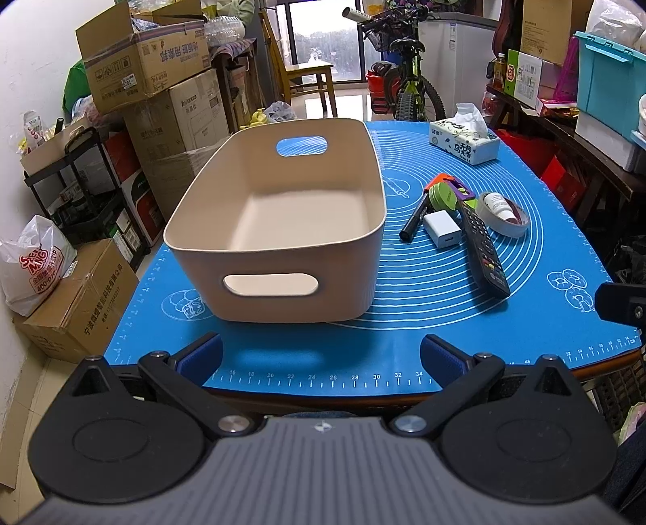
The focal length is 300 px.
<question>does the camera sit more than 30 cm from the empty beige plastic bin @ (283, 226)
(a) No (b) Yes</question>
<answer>(b)</answer>
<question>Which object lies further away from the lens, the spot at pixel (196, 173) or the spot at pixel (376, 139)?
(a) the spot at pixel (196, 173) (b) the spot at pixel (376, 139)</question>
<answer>(a)</answer>
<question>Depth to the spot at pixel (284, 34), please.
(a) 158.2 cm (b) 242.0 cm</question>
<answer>(b)</answer>
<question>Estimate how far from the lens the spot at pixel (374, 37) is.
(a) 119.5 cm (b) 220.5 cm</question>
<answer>(a)</answer>
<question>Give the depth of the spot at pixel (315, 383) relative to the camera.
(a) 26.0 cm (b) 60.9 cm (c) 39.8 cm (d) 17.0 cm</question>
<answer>(a)</answer>
